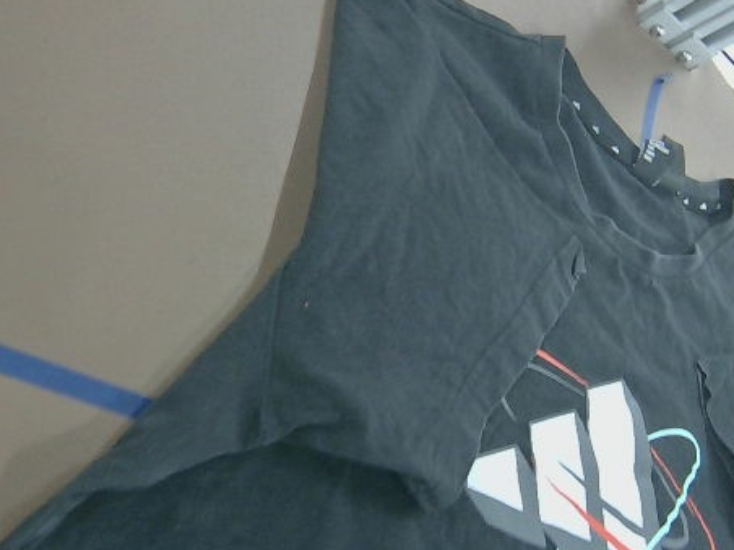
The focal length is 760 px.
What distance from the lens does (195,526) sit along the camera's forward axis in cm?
28.9

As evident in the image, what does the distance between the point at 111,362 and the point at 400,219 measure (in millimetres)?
159

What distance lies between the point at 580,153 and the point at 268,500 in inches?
11.69

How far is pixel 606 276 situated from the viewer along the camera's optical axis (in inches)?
18.22

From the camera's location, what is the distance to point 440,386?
362 mm

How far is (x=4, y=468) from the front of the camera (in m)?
0.259

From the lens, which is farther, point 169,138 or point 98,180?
point 169,138

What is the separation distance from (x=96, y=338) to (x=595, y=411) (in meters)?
0.279

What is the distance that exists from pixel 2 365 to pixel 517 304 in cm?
25.4

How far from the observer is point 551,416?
16.10 inches

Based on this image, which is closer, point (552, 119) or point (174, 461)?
point (174, 461)

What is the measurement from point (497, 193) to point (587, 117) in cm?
11.2

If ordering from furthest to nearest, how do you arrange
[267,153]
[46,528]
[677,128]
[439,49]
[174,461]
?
[677,128], [439,49], [267,153], [174,461], [46,528]

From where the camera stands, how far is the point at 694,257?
512 millimetres

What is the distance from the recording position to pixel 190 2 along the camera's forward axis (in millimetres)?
348

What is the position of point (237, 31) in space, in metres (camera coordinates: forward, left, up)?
(0.358, 0.059, 0.112)

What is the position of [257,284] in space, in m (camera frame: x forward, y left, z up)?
(0.333, 0.048, -0.004)

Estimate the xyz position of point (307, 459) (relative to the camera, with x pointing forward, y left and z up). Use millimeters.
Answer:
(322, 26, -80)

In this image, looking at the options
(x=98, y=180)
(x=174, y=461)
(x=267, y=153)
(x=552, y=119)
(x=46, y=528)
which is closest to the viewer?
(x=46, y=528)

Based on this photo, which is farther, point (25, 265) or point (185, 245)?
point (185, 245)

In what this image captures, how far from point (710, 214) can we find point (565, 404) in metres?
0.223

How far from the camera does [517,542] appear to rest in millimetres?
373

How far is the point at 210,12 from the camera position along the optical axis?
0.353m
